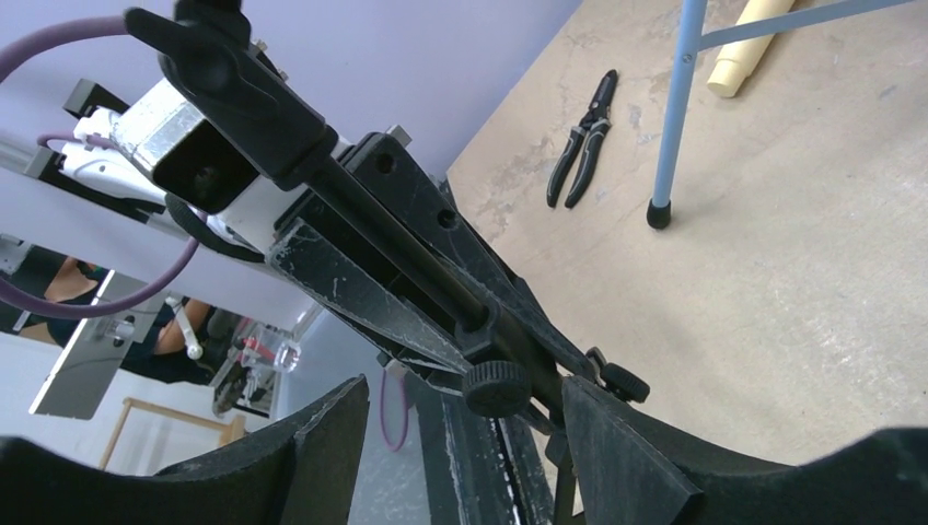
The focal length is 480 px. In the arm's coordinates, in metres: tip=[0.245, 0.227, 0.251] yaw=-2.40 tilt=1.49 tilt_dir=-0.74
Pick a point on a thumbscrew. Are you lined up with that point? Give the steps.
Thumbscrew: pixel (495, 385)
Going straight down, the gripper lands at: (469, 386)
Error right in the image: about 0.007 m
Error up in the image: about -0.001 m
Image right, in the arm's axes = (cos(yaw), sin(yaw)) = (cos(-2.40), sin(-2.40)) = (-0.737, -0.675)
Image up, in the arm's axes = (-sin(yaw), cos(yaw)) = (0.675, -0.737)
Move = error right * image right + error up * image up = 0.007 * (-0.737, -0.675) + (-0.001) * (0.675, -0.737) = (-0.006, -0.004) m
New position = tip + move = (0.245, 0.227) + (-0.006, -0.004) = (0.239, 0.223) m
Distance to move = sqrt((-0.006)^2 + (-0.004)^2) = 0.007 m
Lined up (within 0.02 m)? 0.007 < 0.02, so yes
